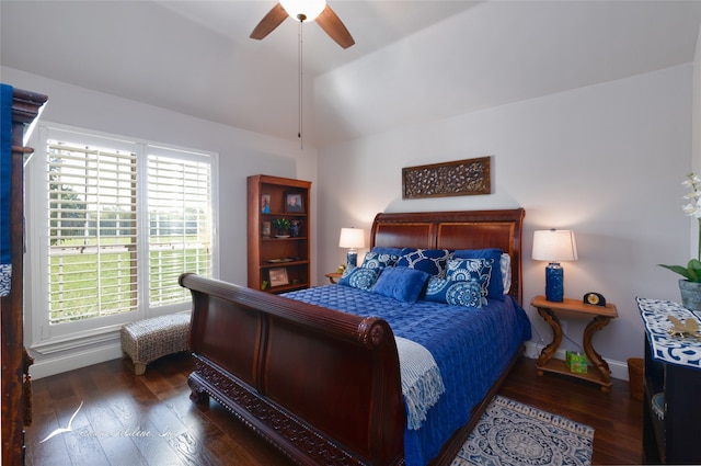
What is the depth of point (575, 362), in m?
2.725
